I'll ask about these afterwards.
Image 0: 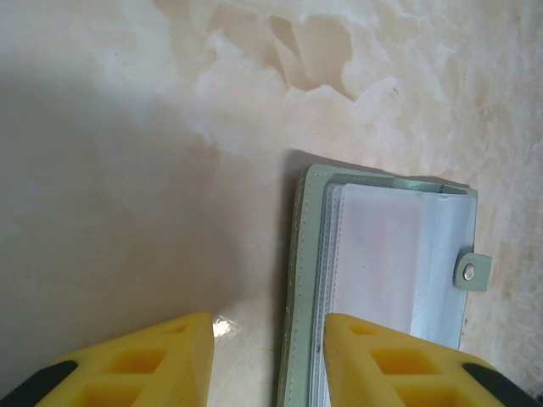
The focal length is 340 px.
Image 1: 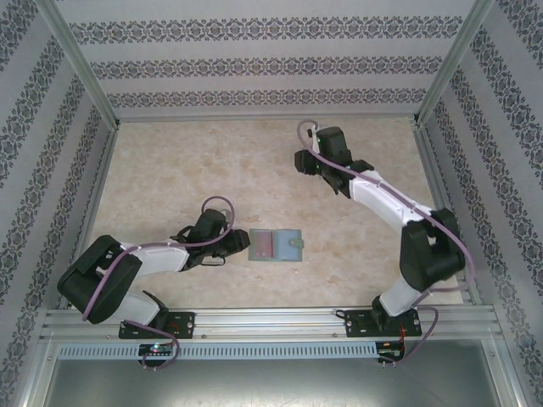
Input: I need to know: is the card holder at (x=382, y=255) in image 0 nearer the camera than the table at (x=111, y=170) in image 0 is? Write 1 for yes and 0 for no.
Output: 0
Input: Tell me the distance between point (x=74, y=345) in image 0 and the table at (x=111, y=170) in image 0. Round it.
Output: approximately 0.04 m
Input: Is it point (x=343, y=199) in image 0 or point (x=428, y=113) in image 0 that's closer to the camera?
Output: point (x=343, y=199) in image 0
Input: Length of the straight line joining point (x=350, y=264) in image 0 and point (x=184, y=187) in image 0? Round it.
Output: approximately 0.07 m
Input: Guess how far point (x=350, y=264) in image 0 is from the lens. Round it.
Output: approximately 0.12 m
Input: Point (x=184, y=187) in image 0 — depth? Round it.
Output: approximately 0.09 m
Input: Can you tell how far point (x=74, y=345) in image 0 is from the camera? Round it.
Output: approximately 0.07 m
